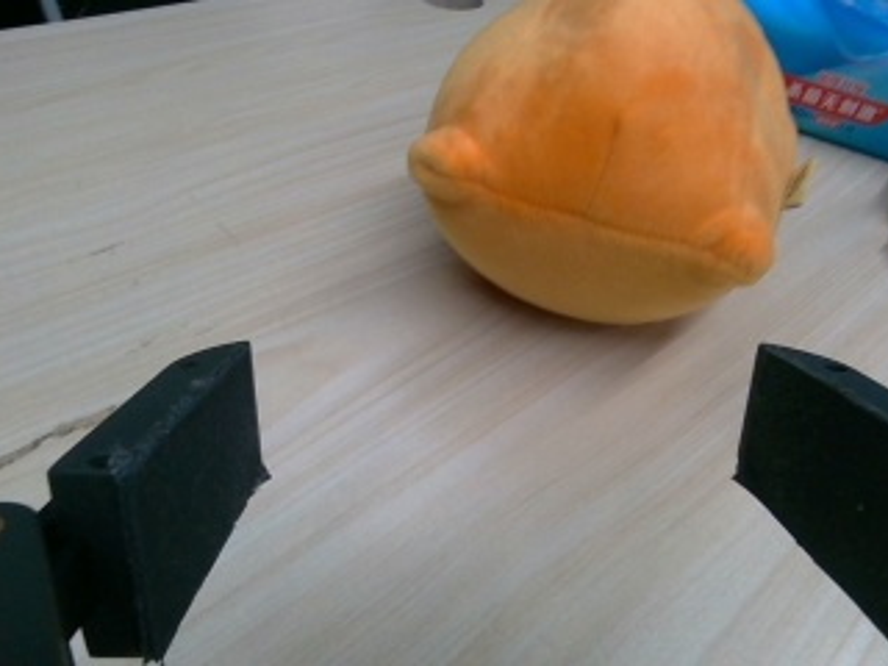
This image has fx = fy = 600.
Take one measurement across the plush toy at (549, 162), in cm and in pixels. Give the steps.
Actual size ≈ 12.3 cm
Opposite edges: (409, 162), (795, 162)
Size in the image = 795 - 409 = 386 px
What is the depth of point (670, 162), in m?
0.163
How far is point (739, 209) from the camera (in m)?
0.167
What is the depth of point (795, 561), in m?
0.168
